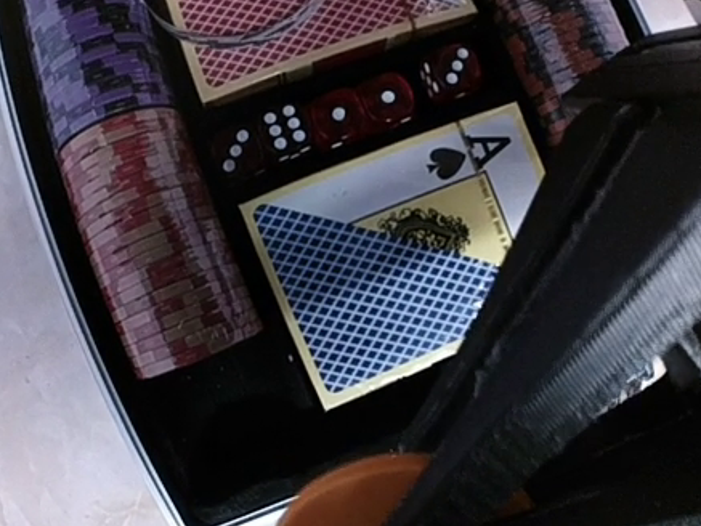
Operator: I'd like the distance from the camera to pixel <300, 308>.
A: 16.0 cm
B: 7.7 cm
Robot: A
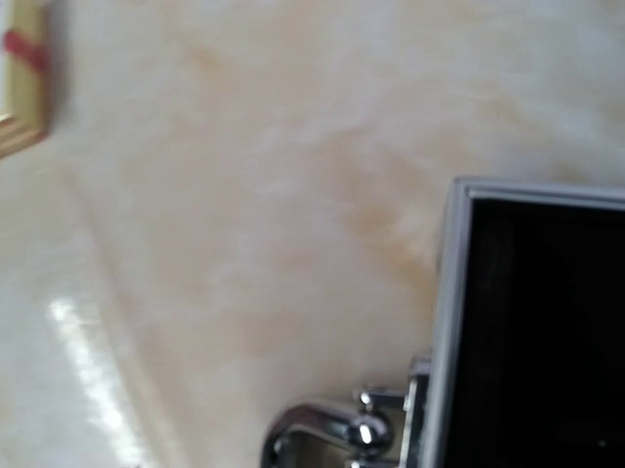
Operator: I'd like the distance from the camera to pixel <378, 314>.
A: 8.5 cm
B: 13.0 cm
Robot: B
